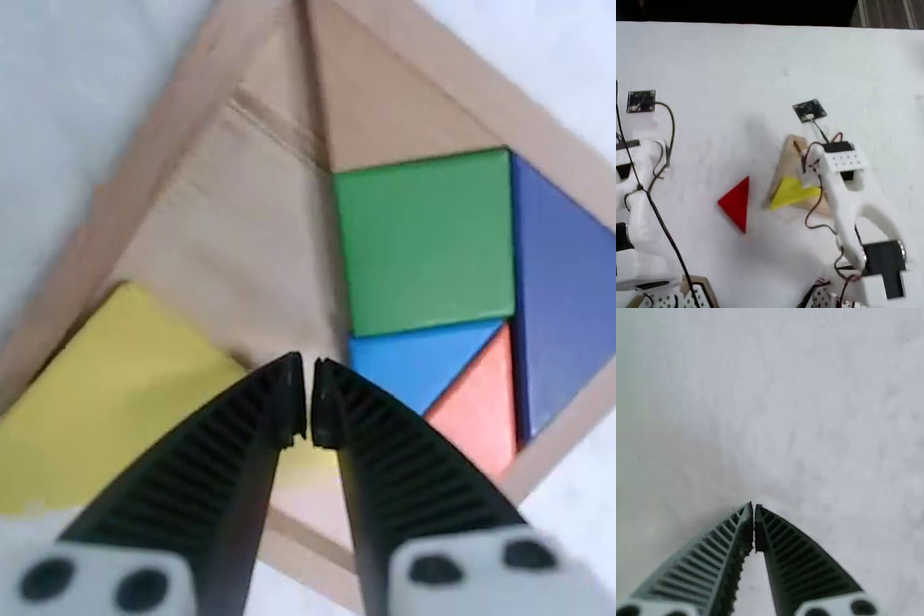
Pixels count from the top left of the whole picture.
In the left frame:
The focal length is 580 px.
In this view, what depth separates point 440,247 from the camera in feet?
0.398

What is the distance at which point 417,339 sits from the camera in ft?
0.418

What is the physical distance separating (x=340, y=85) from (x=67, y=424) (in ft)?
0.307

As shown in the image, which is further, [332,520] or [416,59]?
[332,520]

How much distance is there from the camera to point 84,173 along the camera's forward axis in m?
0.125

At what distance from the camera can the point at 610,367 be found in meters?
0.127

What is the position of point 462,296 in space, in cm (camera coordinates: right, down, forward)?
(3.4, -0.3, 12.4)

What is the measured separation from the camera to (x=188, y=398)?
13.2 cm

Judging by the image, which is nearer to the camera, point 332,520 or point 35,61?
point 35,61

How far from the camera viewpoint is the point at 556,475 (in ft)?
0.442

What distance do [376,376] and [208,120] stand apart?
0.214 feet

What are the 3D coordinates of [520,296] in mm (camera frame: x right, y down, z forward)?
(46, -2, 124)

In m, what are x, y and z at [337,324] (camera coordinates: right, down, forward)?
(0.007, 0.004, 0.130)

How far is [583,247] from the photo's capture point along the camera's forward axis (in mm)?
121

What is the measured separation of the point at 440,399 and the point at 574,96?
0.229 ft

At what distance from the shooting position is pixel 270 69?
11.6 cm

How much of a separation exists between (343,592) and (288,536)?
2.1 cm

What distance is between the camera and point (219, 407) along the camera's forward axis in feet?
0.353

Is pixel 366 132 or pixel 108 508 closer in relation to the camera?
pixel 108 508

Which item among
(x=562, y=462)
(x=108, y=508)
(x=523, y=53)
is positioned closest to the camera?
(x=108, y=508)

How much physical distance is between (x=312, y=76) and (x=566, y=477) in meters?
0.107

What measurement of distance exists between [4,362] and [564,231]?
128mm

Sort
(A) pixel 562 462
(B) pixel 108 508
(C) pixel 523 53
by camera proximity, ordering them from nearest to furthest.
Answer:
(B) pixel 108 508
(C) pixel 523 53
(A) pixel 562 462
